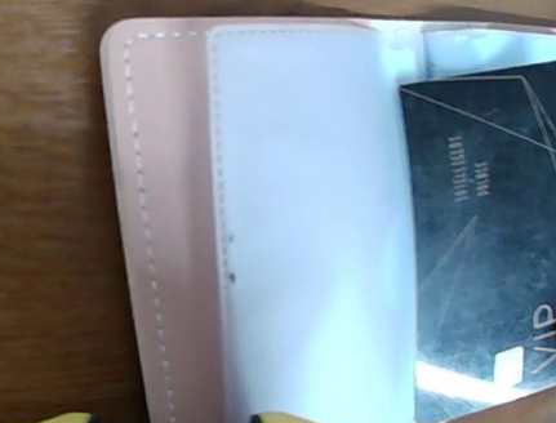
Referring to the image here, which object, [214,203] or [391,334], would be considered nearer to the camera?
[214,203]

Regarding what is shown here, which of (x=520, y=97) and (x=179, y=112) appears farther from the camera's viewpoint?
(x=520, y=97)

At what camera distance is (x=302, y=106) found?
0.322 feet

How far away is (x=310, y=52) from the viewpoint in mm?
98

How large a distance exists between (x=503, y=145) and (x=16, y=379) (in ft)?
0.369

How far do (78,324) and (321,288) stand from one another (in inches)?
1.79

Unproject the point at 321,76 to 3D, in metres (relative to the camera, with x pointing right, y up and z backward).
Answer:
(0.009, 0.025, -0.100)

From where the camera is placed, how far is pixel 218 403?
0.321 feet

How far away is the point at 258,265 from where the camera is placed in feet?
0.319

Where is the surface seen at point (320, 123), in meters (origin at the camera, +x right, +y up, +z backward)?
(0.008, 0.016, -0.100)

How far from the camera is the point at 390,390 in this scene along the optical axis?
4.59 inches

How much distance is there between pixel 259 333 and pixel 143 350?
0.85 inches

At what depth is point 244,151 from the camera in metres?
0.094

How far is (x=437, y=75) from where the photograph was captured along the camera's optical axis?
0.379ft

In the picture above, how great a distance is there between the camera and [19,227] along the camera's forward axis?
0.261 feet

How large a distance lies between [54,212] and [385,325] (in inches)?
2.78

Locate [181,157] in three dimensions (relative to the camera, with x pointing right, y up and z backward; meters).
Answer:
(-0.016, 0.009, -0.090)

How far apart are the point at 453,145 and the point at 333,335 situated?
48 millimetres

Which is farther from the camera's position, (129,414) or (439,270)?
(439,270)

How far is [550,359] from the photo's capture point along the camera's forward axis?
0.428 ft
